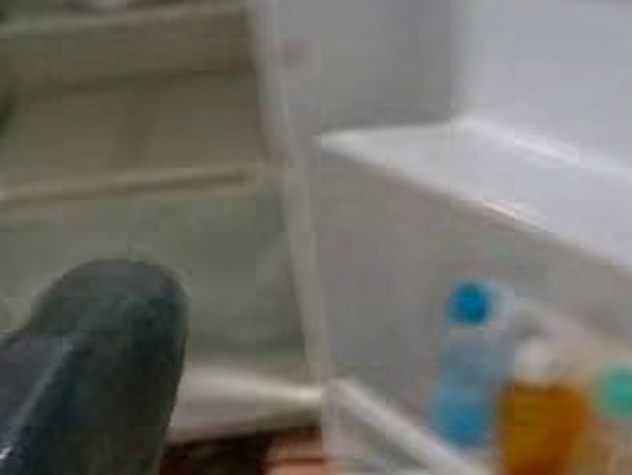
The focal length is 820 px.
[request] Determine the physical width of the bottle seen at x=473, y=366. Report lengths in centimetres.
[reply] It measures about 4.6 centimetres.
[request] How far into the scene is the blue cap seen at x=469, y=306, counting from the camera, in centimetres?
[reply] It's roughly 55.8 centimetres from the lens.
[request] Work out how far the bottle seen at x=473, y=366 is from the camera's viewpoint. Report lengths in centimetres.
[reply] Estimated at 55.9 centimetres.
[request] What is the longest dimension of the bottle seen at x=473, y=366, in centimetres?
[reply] Probably 11.9 centimetres.
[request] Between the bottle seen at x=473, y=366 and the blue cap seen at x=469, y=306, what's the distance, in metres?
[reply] ~0.042 metres
